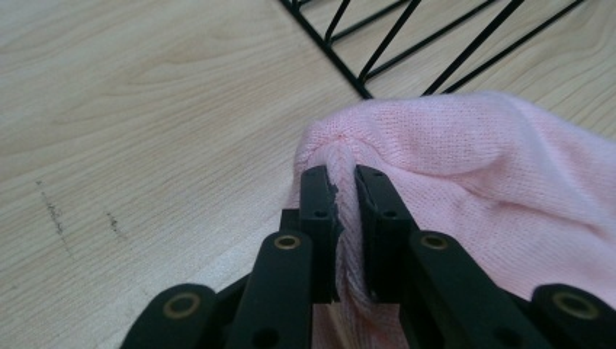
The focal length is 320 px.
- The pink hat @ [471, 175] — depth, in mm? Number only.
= 108
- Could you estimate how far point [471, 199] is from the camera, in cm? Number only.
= 11.1
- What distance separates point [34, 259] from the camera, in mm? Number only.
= 137
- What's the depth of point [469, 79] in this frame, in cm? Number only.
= 18.0
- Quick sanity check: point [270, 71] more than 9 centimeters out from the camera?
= Yes
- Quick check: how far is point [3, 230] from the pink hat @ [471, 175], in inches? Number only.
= 7.7
